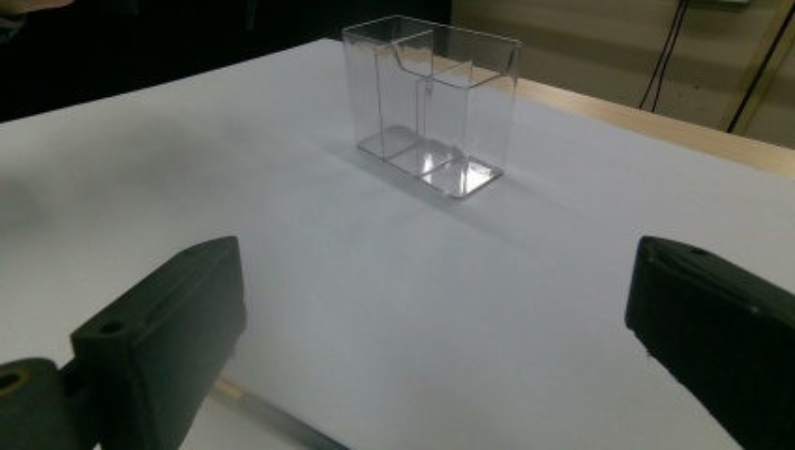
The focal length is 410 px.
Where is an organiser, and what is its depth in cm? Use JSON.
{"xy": [409, 90], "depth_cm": 28.3}
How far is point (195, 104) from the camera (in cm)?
47.0
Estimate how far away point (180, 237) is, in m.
0.285
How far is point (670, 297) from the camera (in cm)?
7.6
